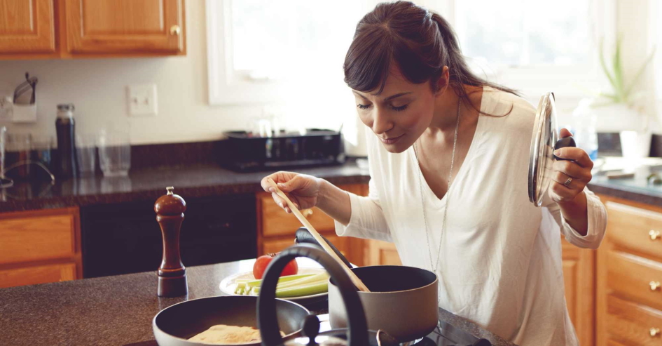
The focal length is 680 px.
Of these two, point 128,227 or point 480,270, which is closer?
point 480,270

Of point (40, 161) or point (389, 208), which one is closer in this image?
point (389, 208)

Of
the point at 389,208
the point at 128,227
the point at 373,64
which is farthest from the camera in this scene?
the point at 128,227

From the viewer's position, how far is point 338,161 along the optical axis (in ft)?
10.2

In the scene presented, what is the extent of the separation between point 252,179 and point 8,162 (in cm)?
109

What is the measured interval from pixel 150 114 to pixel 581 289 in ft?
6.68

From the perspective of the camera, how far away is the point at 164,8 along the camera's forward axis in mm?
2771

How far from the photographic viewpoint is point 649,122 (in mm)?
3381

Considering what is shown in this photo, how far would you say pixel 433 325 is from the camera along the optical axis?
988 mm

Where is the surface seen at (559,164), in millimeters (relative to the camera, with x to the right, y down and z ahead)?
(402, -15, 1193)

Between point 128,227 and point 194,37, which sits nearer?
point 128,227

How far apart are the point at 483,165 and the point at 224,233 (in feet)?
4.66

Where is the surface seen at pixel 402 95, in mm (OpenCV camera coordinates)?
(142, -153, 1344)

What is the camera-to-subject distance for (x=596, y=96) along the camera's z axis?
3.45 metres

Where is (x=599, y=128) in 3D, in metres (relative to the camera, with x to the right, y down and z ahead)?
(1.38, -0.23, 3.49)

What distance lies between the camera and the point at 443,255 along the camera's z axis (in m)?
1.54

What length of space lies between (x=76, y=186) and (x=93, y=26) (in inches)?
25.0

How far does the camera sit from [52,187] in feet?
8.68

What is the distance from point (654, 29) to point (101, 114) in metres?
2.69

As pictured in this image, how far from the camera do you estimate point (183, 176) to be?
2.86 meters

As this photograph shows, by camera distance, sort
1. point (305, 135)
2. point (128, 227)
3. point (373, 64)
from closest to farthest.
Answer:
point (373, 64), point (128, 227), point (305, 135)

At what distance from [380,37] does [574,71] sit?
2465mm

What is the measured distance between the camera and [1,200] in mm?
2375
